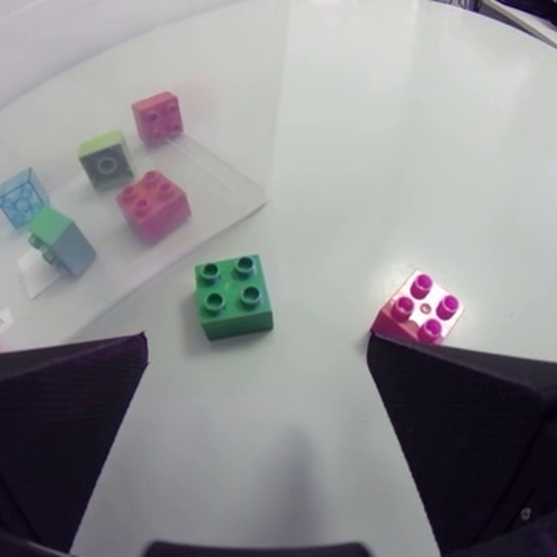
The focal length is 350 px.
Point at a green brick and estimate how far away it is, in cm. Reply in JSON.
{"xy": [231, 288], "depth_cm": 15.7}
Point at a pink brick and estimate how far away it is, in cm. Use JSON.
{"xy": [155, 110], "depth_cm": 11.7}
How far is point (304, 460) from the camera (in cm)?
12.7
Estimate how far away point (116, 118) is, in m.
0.107
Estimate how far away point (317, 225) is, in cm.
20.1
